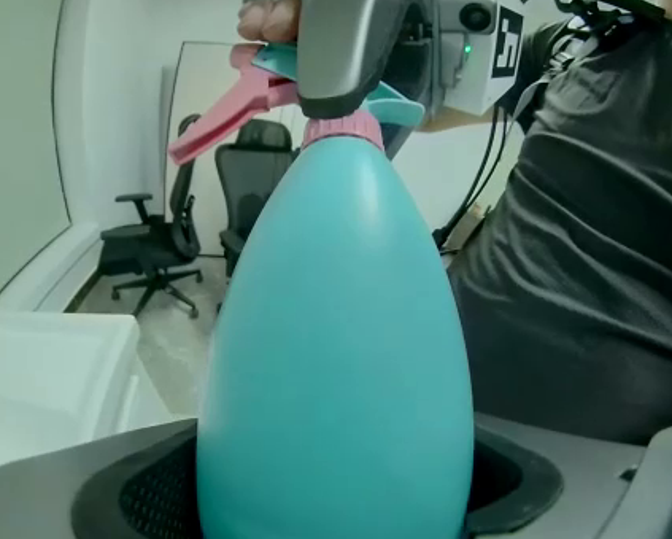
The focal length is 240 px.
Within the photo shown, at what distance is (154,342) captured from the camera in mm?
1241

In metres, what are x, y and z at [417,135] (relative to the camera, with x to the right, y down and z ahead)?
(0.892, -1.482, 2.471)

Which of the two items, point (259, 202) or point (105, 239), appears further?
point (259, 202)

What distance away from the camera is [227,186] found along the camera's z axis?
129.2cm

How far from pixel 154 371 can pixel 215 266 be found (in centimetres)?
111.8

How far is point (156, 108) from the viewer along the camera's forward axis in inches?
72.11

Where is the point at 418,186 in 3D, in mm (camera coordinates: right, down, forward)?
(981, -995, 2776)

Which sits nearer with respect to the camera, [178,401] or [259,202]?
[178,401]

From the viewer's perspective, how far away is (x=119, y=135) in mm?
1504

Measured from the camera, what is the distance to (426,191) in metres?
2.832

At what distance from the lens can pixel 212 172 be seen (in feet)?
6.026

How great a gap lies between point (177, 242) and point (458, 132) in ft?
9.903

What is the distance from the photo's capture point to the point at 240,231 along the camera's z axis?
4.739 ft

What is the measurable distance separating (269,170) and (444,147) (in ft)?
7.117

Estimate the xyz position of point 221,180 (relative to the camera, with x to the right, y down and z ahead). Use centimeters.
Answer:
(-63.8, -51.8, 125.8)

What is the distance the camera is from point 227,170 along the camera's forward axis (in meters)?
1.258

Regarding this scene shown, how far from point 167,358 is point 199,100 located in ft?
6.601

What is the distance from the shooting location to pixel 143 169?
2051mm

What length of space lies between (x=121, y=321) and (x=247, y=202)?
115.1 cm

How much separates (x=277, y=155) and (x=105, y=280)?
171.5cm
